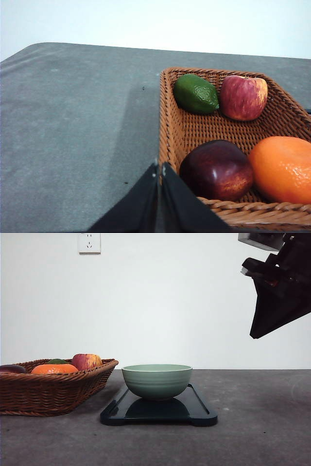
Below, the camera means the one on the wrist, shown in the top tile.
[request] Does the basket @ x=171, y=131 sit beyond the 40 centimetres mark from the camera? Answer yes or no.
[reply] no
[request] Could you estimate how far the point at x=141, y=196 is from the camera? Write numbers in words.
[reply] nine centimetres
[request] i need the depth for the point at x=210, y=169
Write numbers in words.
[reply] twenty centimetres
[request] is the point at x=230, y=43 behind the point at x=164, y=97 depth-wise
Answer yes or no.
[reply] yes
